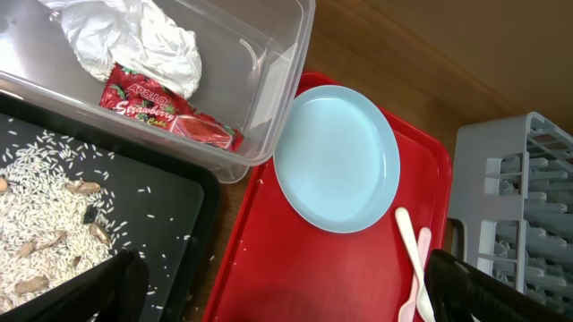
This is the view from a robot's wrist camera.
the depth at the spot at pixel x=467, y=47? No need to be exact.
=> It's 48 cm away.
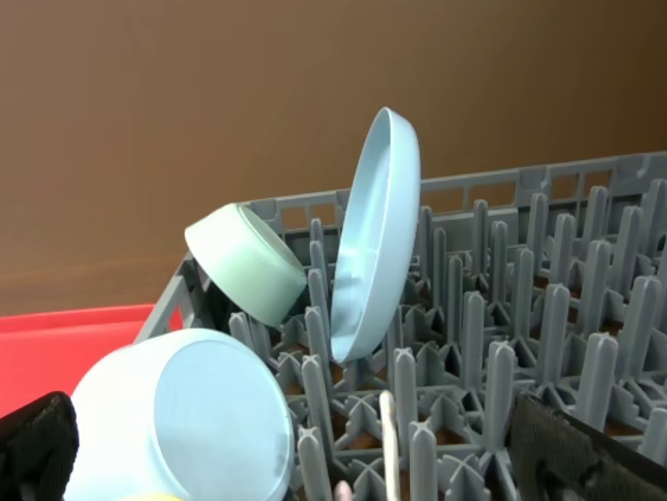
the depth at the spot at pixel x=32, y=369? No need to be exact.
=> It's 42 cm away.
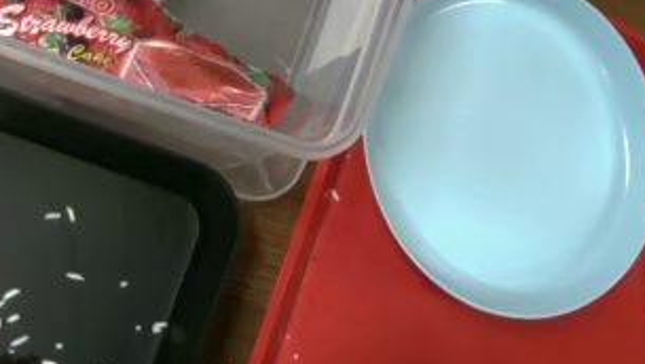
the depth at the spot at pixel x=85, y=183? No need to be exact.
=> It's 30 cm away.
